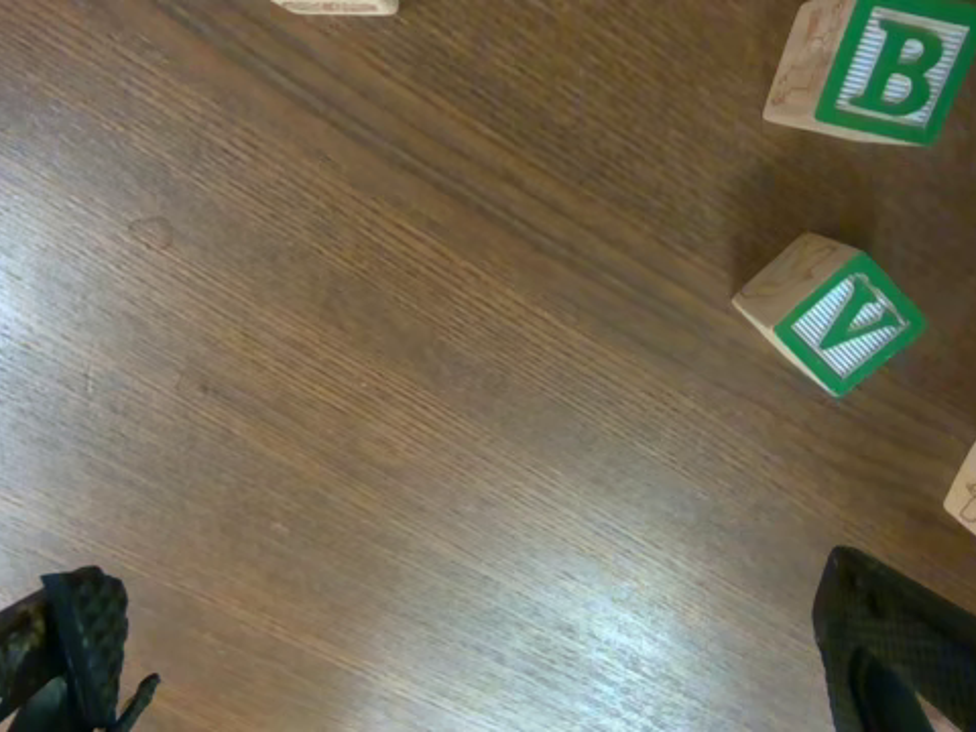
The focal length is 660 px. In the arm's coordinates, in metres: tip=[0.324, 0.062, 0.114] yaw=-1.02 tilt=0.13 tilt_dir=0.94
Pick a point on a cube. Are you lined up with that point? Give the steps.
Cube: pixel (877, 59)
Where the gripper would land: (468, 345)
Offset right in the picture ~ 0.095 m
Offset up in the picture ~ 0.082 m
Picture right, in the arm's axes = (cos(yaw), sin(yaw)) = (cos(-1.02), sin(-1.02)) = (0.523, -0.852)
Picture up, in the arm's axes = (-sin(yaw), cos(yaw)) = (0.852, 0.523)
Move = offset right * picture right + offset up * picture up = 0.095 * (0.523, -0.852) + 0.082 * (0.852, 0.523) = (0.120, -0.038) m
Target = tip + move = (0.324, 0.062) + (0.120, -0.038) = (0.444, 0.024) m
Distance to move = sqrt(0.120**2 + (-0.038)**2) = 0.126 m
Lined up (within 0.02 m)? 0.126 >= 0.02, so no
